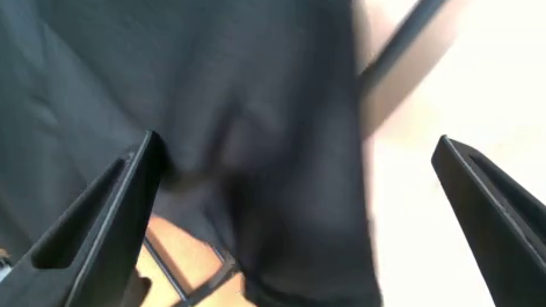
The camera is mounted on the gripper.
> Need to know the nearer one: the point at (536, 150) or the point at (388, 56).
the point at (388, 56)
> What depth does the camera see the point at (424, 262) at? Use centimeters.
around 68.8 cm
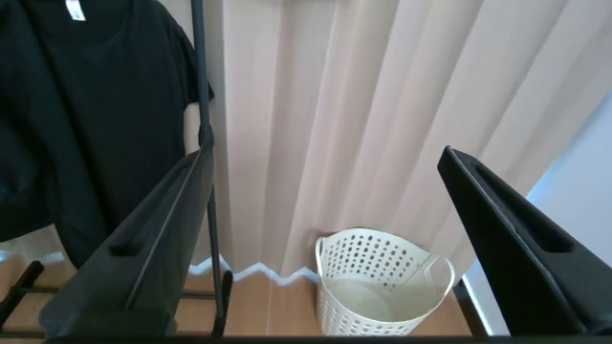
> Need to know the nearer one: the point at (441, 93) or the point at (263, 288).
the point at (441, 93)
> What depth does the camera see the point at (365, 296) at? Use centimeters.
around 128.3 cm
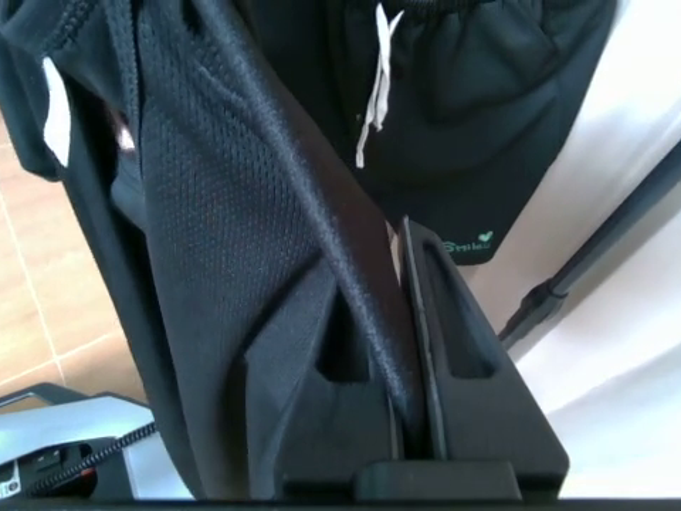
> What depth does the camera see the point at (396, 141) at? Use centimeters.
around 56.7 cm
